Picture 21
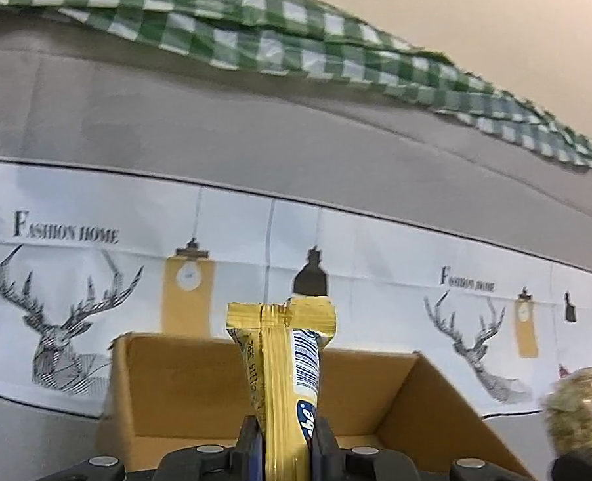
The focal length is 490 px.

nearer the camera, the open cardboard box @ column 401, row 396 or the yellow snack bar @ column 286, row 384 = the yellow snack bar
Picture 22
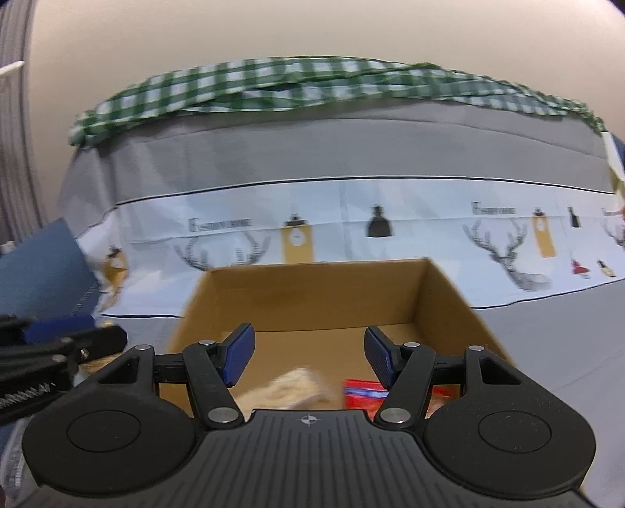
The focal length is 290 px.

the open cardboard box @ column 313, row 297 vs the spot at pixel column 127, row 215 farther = the spot at pixel column 127, row 215
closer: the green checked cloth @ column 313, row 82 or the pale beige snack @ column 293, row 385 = the pale beige snack
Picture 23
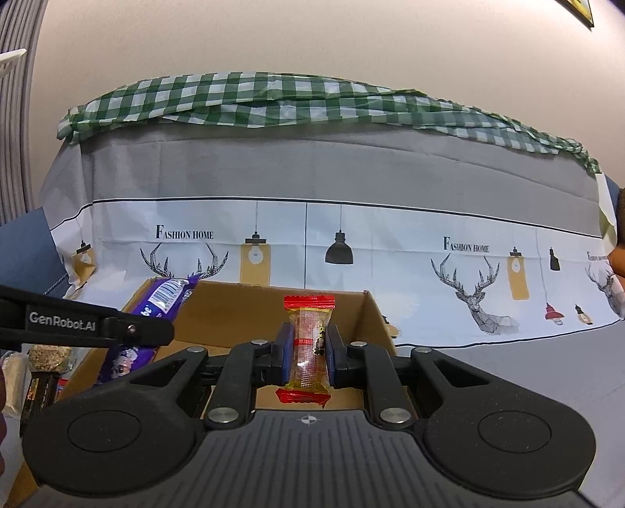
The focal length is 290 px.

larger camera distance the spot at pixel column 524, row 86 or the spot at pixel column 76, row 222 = the spot at pixel column 524, row 86
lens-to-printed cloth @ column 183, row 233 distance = 55.9 cm
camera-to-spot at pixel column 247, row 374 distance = 7.6 cm
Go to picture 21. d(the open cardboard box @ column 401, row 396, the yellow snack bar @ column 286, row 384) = 34.1 cm
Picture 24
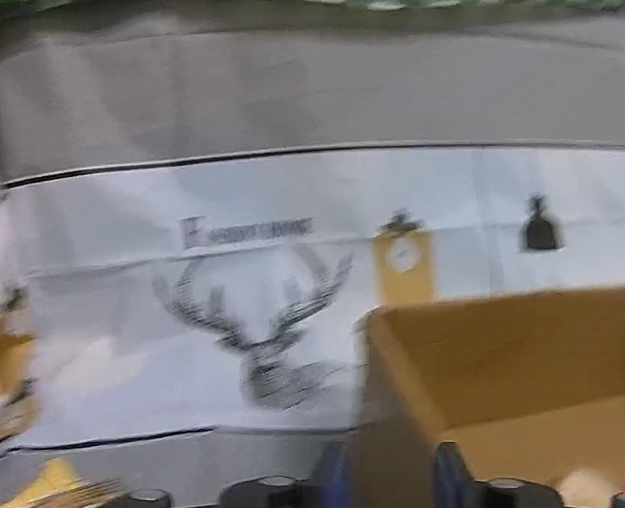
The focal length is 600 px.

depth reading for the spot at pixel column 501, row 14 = 60.4 cm
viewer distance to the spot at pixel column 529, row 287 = 61.2 cm
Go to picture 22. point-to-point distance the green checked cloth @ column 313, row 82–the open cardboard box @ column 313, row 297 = 43.3 cm
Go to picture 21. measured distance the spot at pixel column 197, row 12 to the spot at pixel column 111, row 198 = 23.9 cm
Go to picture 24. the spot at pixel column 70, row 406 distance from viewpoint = 43.9 cm
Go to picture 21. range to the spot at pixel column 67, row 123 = 49.4 cm
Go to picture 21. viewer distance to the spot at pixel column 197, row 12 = 52.0 cm
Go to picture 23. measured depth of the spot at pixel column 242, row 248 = 56.6 cm
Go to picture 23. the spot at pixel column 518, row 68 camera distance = 60.3 cm
